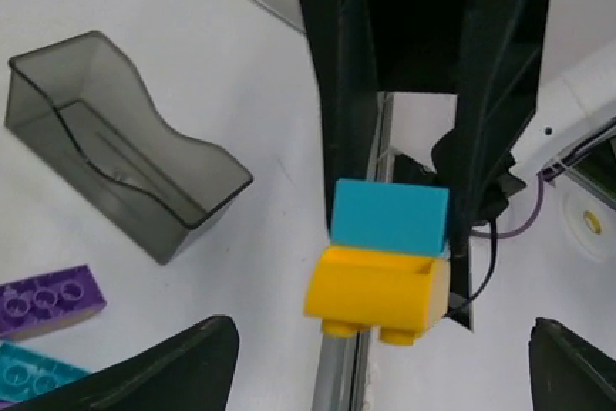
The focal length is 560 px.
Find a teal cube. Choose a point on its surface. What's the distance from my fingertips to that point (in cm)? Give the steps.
Where the fingertips would meet: at (369, 333), depth ≈ 14.9 cm
Teal cube: at (384, 216), depth ≈ 15.8 cm
Forward = object depth - fingertip depth = 15.8 - 14.9 = 0.9 cm
Right of the fingertips ≈ 0.4 cm
Down from the fingertips ≈ -3.2 cm
Distance = √(forward² + right² + down²) = √(0.9² + 0.4² + (-3.2)²) = 3.3 cm
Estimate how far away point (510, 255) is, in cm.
72.7
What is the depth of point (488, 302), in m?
0.65
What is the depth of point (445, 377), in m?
0.55
